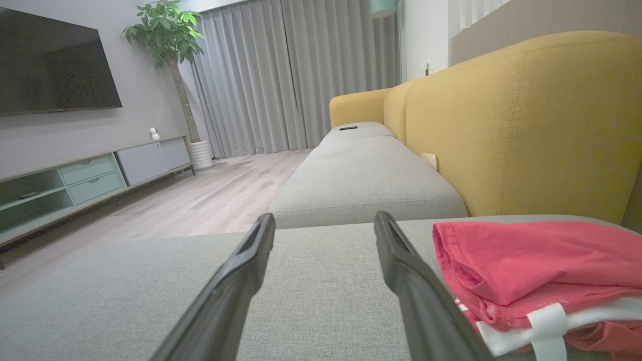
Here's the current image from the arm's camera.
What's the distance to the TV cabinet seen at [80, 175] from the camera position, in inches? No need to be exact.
70 in
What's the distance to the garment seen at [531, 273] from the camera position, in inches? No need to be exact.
8 in
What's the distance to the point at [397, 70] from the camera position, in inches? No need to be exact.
132 in
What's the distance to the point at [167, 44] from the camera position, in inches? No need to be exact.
110 in
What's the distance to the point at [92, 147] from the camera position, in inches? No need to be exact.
86 in
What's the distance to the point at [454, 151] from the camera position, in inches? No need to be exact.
29 in
